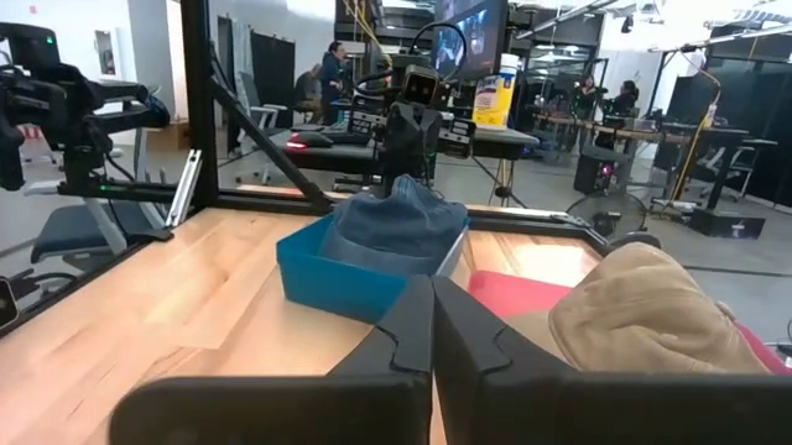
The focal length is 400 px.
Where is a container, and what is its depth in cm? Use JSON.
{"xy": [339, 288], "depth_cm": 43.4}
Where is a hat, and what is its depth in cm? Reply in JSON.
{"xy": [636, 322], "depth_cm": 29.3}
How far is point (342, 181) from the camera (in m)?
1.147
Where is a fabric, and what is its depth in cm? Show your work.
Position in the image: (391, 236)
Edge pixels: (337, 206), (452, 244)
Size in the image = √((452 - 337)² + (244 - 206)²) = 121 px
True size ≈ 16.1 cm
Distance from the camera = focal length × true size / size in the image = 400 × 16.1 / 121 = 53.2 cm
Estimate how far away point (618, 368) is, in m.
0.270
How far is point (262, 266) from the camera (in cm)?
55.2
